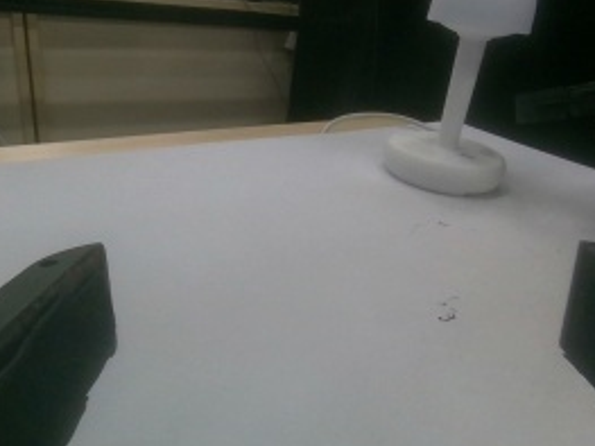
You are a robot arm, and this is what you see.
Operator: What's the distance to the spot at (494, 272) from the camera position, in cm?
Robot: The spot at (494, 272) sits about 32.8 cm away.
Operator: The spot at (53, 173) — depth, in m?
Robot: Approximately 0.376 m.
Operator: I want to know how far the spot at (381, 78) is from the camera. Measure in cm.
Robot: The camera is 130.7 cm from the spot at (381, 78).
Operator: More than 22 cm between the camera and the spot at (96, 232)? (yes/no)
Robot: yes
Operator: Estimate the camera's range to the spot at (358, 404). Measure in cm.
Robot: 20.8 cm, roughly.
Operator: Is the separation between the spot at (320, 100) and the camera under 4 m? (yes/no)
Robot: yes
